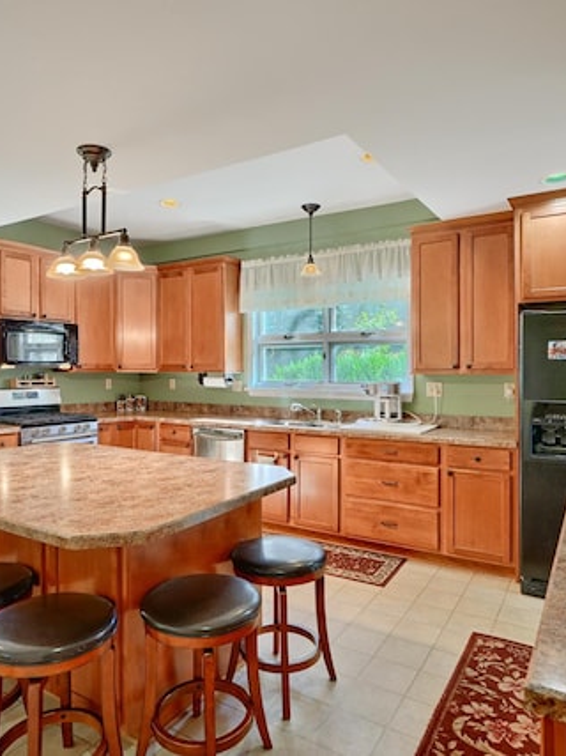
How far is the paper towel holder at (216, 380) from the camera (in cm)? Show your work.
Edges: (197, 380), (235, 382)
Actual size ≈ 36.7 cm
Size in the image = √((235 - 197)² + (382 - 380)²) = 38 px
Focal length ≈ 520 px
Depth = focal length × actual size / size in the image = 520 × 36.7 / 38 = 502.2 cm
